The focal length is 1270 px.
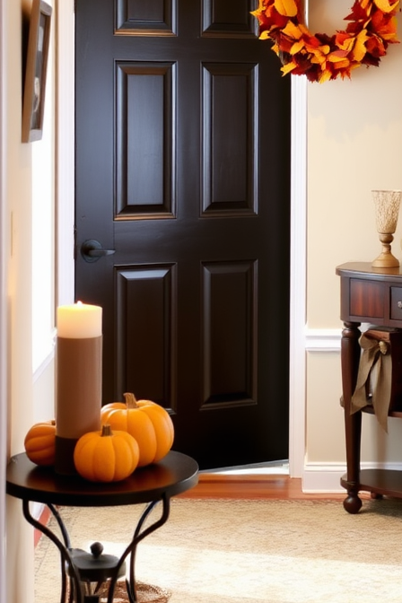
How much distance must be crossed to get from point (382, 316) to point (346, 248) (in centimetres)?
44

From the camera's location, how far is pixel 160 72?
508cm

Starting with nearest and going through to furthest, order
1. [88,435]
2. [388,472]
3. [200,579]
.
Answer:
1. [88,435]
2. [200,579]
3. [388,472]

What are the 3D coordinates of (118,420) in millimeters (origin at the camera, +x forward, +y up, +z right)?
(2738, -249, -172)

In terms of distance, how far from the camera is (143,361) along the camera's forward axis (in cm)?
521

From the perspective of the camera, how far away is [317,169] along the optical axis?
4679 millimetres

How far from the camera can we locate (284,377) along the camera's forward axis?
5.42 meters

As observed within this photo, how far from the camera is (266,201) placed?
528cm

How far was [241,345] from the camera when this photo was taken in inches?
210

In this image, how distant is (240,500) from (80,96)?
1.70 m

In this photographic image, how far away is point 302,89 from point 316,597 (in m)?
2.12

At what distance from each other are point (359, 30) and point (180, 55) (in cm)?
91

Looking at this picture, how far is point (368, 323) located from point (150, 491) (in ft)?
6.44

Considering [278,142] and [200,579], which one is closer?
[200,579]

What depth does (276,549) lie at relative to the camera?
415 centimetres

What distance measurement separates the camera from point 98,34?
16.5 ft

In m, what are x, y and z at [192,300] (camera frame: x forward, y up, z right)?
(5.24, 0.01, -0.03)

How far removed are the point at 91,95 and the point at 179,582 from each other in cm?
207

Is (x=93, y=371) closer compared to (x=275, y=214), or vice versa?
(x=93, y=371)

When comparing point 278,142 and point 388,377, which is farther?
point 278,142

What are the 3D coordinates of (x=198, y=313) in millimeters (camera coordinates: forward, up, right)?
(5257, -48, -8)

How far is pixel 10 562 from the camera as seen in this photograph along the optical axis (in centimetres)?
274

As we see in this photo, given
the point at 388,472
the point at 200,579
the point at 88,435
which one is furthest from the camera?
the point at 388,472
